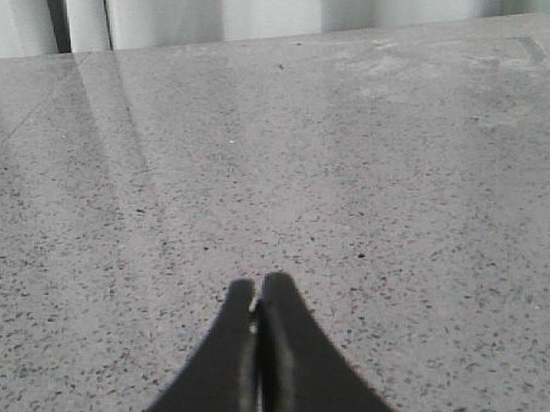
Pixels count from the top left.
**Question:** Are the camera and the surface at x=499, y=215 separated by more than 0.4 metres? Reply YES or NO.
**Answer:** NO.

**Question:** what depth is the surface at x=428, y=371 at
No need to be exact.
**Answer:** It's 0.22 metres away.

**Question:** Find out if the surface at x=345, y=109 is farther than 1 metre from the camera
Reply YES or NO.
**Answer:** NO.

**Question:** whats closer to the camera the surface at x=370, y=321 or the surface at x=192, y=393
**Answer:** The surface at x=192, y=393, I think.

